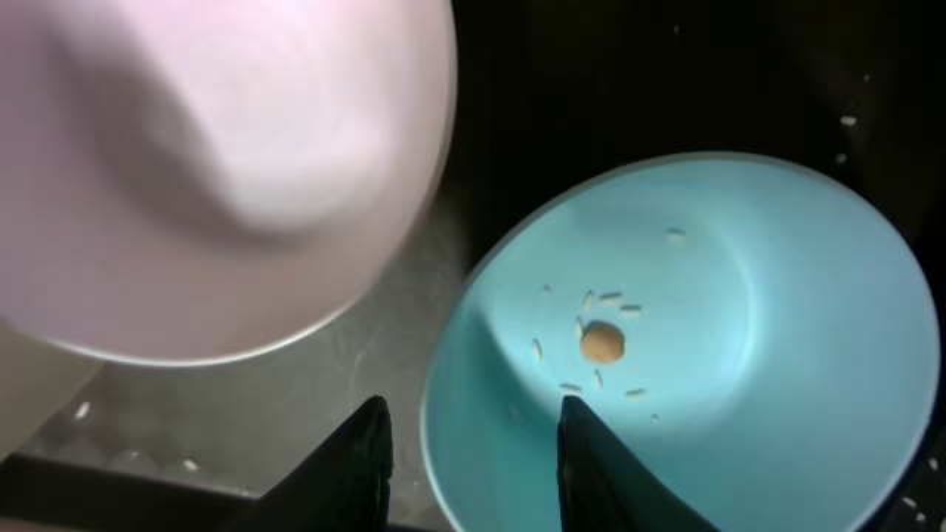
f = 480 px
Query: Tool tip moves 100 millimetres along its heading. Still short of the light blue bowl at column 695, row 340 afterwards?
A. Yes
B. No
Result: B
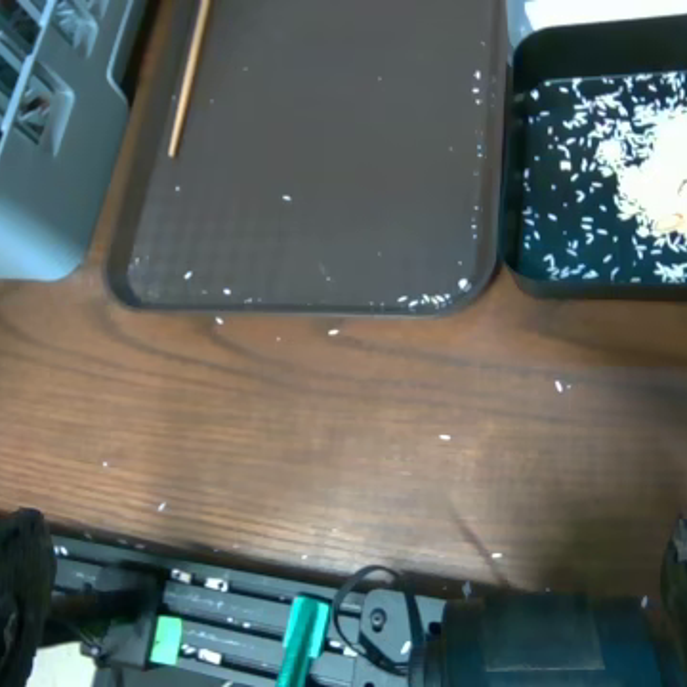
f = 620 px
Query: Tool tip moves 270 millimetres along its heading. Still short of the dark brown serving tray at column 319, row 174 afterwards?
A. Yes
B. No
Result: A
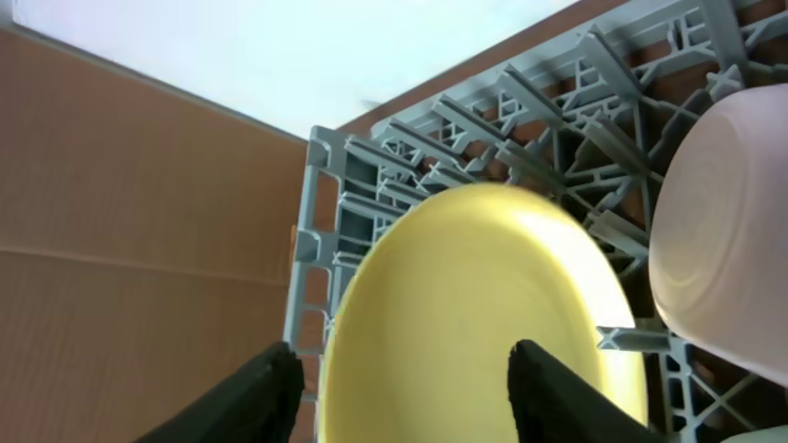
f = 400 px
Query: Tool tip moves 30 millimetres along its heading. Still short of the pale bowl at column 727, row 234 afterwards?
A. Yes
B. No
Result: A
